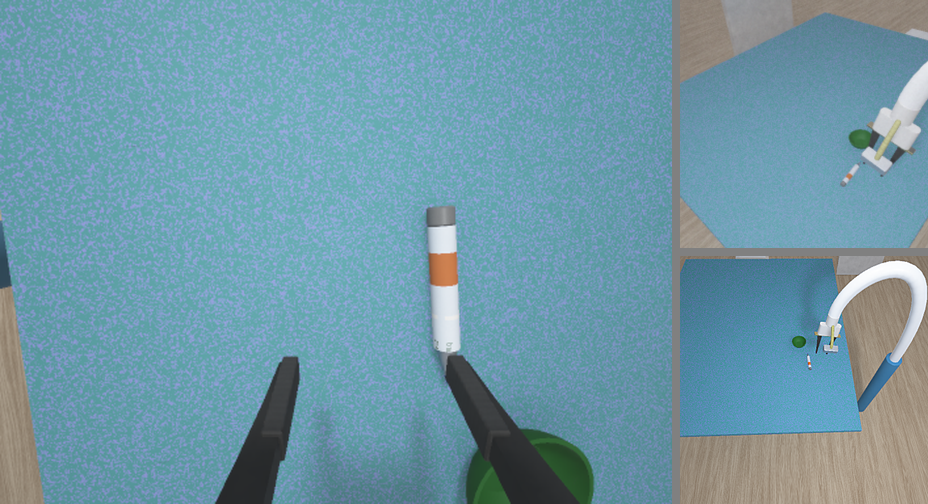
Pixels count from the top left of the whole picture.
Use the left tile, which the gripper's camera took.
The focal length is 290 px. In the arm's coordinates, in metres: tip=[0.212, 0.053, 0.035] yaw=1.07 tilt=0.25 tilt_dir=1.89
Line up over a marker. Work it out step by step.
Marker: at (444, 281)
Spot straight below the gripper: (338, 303)
Error right in the image: about 0.060 m
Error up in the image: about 0.015 m
Image right, in the arm's axes = (cos(yaw), sin(yaw)) = (cos(1.07), sin(1.07)) = (0.480, 0.877)
Image up, in the arm's axes = (-sin(yaw), cos(yaw)) = (-0.877, 0.480)
Move = error right * image right + error up * image up = 0.060 * (0.480, 0.877) + 0.015 * (-0.877, 0.480) = (0.016, 0.060) m
Target = tip + move = (0.212, 0.053) + (0.016, 0.060) = (0.228, 0.113) m
Length of the move = sqrt(0.016^2 + 0.060^2) = 0.062 m
Lined up before the move (within 0.02 m)? 0.062 >= 0.02, so no
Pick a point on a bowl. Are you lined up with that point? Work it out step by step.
Bowl: at (554, 454)
Spot straight below the gripper: (338, 303)
Error right in the image: about 0.145 m
Error up in the image: about -0.110 m
Image right, in the arm's axes = (cos(yaw), sin(yaw)) = (cos(1.07), sin(1.07)) = (0.480, 0.877)
Image up, in the arm's axes = (-sin(yaw), cos(yaw)) = (-0.877, 0.480)
Move = error right * image right + error up * image up = 0.145 * (0.480, 0.877) + (-0.110) * (-0.877, 0.480) = (0.166, 0.074) m
Target = tip + move = (0.212, 0.053) + (0.166, 0.074) = (0.378, 0.127) m
Length of the move = sqrt(0.166^2 + 0.074^2) = 0.182 m
Lined up (within 0.02 m)? 0.182 >= 0.02, so no
